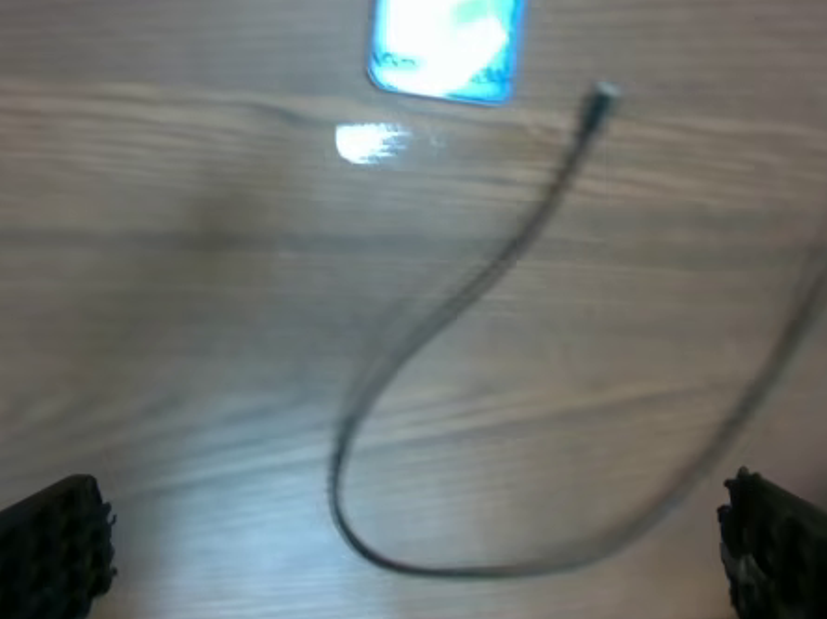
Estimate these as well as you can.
In this wrist-cam shot, is the phone located at (448, 2) on the left or the right side of the fingers?
Answer:
right
How far should I advance the hand so its fingertips are level with the phone located at (448, 2), in cm?
Answer:
27.3
What vertical jog, in the gripper frame, puts the fingertips in line with the phone located at (448, 2), in cm?
Answer:
7.2 up
